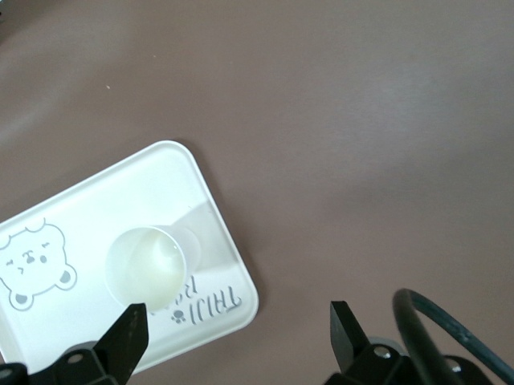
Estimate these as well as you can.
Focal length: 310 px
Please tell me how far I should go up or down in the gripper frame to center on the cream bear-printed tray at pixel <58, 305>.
9.7 centimeters down

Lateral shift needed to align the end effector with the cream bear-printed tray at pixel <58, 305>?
22.7 centimeters to the left

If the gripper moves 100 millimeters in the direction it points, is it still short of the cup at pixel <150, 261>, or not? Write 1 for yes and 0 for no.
1

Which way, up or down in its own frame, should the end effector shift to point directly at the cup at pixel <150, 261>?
Down

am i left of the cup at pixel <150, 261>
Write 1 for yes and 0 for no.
0

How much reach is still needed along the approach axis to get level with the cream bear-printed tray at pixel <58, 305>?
Approximately 19.6 centimeters

